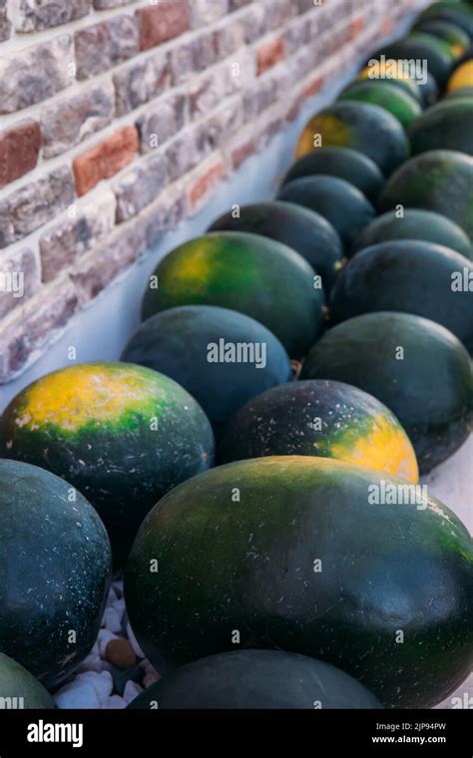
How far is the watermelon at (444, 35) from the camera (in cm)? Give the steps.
Edge pixels: (422, 22), (468, 49)
Real size: about 31.0 cm
Size in pixels = sqrt((468 - 422)^2 + (49 - 22)^2) = 53 px
Focal length: about 960 px
Distance from the camera = focal length * real size / size in pixels = 960 * 31.0 / 53 = 561.5 cm
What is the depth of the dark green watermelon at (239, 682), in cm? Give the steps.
Edge pixels: (130, 703), (380, 703)
Real size: about 32.4 cm
Size in pixels = 380 - 130 = 250 px
Distance from the camera = focal length * real size / size in pixels = 960 * 32.4 / 250 = 124.4 cm
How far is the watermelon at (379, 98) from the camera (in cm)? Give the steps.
Edge pixels: (349, 84), (420, 115)
Real size: about 32.9 cm
Size in pixels = sqrt((420 - 349)^2 + (115 - 84)^2) = 77 px
Distance from the camera = focal length * real size / size in pixels = 960 * 32.9 / 77 = 410.2 cm
